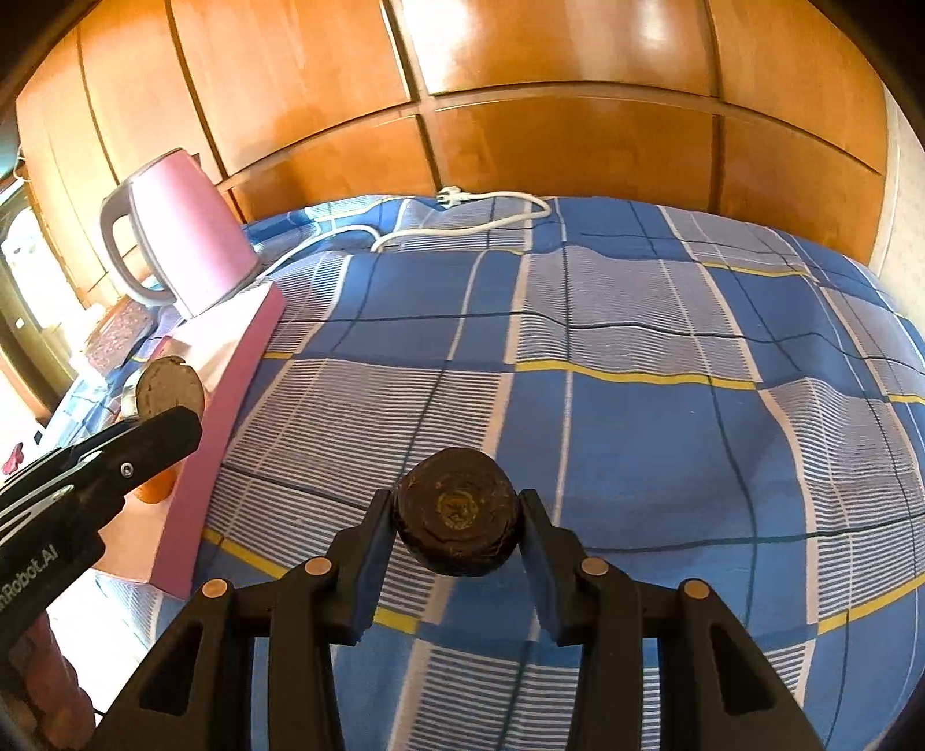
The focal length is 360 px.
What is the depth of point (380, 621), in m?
0.12
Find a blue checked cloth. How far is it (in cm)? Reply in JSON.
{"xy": [705, 392], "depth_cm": 16.8}
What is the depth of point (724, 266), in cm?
24.3
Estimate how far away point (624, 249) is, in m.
0.28
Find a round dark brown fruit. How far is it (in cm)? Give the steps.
Location: (457, 506)
Edges: (407, 545), (511, 483)
Apparent span = √((511 - 407)² + (545 - 483)²) = 121 px
Physical span ≈ 3.7 cm
Depth = focal length × physical span / apparent span = 360 × 3.7 / 121 = 11.0 cm
